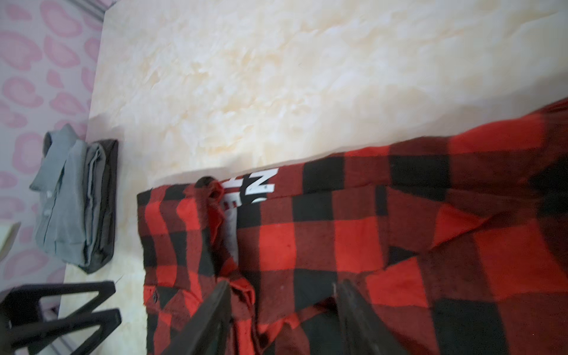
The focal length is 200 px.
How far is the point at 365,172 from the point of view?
0.167 meters

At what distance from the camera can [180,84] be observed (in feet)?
1.050

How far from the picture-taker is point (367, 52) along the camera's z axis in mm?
187

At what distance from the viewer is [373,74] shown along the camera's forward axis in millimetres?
182

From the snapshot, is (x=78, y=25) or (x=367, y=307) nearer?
(x=367, y=307)

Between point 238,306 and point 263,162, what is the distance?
133mm

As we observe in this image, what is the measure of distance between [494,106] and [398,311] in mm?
154

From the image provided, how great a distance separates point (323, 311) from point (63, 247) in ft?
1.521

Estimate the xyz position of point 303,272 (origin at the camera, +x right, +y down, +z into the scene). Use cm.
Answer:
(1.8, 7.5, 16.9)

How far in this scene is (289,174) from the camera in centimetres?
19.1

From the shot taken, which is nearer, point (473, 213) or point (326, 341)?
point (473, 213)

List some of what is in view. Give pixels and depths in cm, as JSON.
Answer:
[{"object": "rumpled checked shirt", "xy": [338, 230], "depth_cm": 16.5}, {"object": "grey shirt", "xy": [67, 200], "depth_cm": 35.1}]

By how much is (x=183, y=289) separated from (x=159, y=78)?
0.328m

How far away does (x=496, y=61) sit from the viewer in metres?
0.143

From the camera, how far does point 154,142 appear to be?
13.25 inches

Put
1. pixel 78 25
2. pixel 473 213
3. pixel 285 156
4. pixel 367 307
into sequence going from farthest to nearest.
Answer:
pixel 78 25, pixel 285 156, pixel 473 213, pixel 367 307

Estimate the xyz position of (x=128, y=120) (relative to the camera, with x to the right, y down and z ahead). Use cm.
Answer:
(-29.9, -10.4, 38.7)

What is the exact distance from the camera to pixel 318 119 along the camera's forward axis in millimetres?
203
